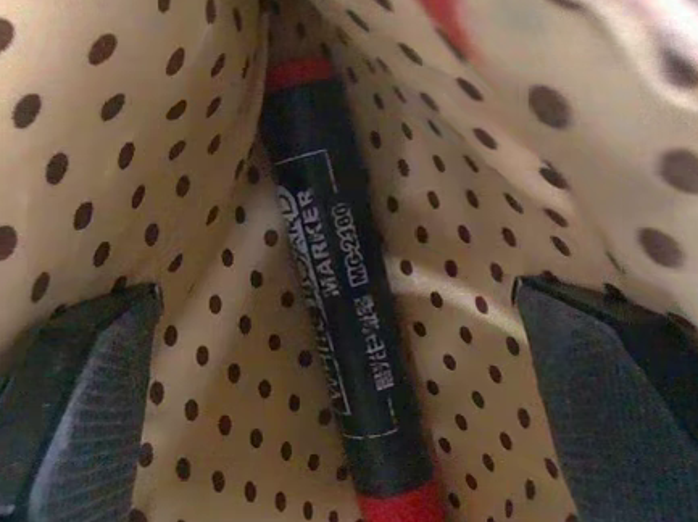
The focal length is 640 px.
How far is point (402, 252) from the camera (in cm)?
14.5
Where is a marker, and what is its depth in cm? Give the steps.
Location: (321, 176)
Edge pixels: (322, 358), (400, 338)
Size in pixels = √((400 − 322)² + (358 − 338)²) = 81 px
True size ≈ 1.8 cm
Distance = focal length × true size ÷ size in pixels = 640 × 1.8 ÷ 81 = 14.2 cm
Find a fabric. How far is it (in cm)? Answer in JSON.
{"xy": [39, 39], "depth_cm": 6.5}
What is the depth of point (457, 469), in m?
0.15
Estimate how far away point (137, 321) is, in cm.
8.7
